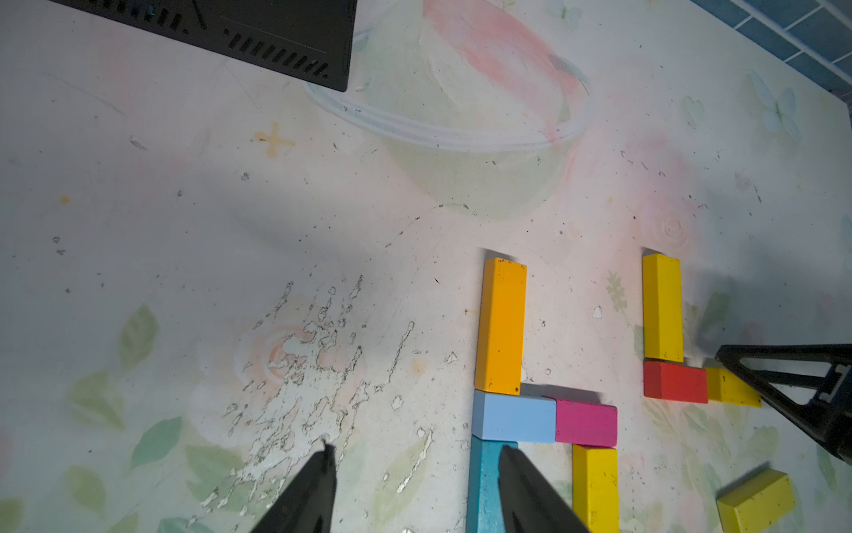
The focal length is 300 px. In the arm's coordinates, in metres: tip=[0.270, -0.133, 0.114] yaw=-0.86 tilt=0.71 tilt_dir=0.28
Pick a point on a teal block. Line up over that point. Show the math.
Teal block: at (485, 489)
Where the gripper would land: (364, 389)
Error right in the image ≈ 0.078 m
Error up in the image ≈ -0.061 m
Image right, in the arm's axes = (cos(yaw), sin(yaw)) = (cos(-0.86), sin(-0.86)) = (0.652, -0.758)
Image up, in the arm's axes = (-sin(yaw), cos(yaw)) = (0.758, 0.652)
Move = error right × image right + error up × image up = 0.078 × (0.652, -0.758) + (-0.061) × (0.758, 0.652) = (0.005, -0.099) m
New position = tip + move = (0.270, -0.133) + (0.005, -0.099) = (0.275, -0.232) m
Distance to move = √(0.005² + (-0.099)²) = 0.099 m
Lined up before the move (within 0.02 m)? 0.099 ≥ 0.02, so no
